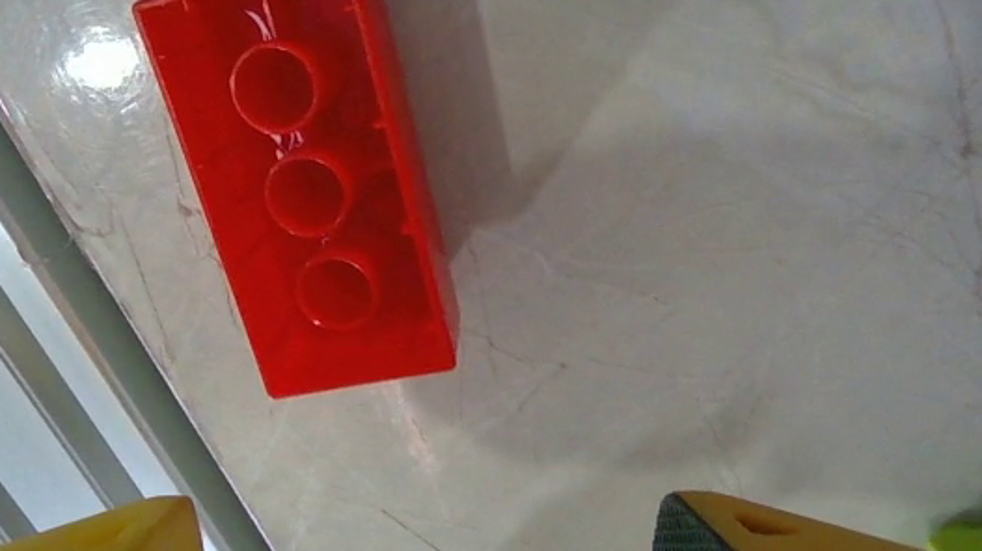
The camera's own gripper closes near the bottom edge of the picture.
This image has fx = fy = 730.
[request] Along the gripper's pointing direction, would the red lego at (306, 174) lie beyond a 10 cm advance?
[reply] no
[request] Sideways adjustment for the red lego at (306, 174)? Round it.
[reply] left: 2 cm
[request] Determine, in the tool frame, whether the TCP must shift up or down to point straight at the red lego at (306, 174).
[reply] up
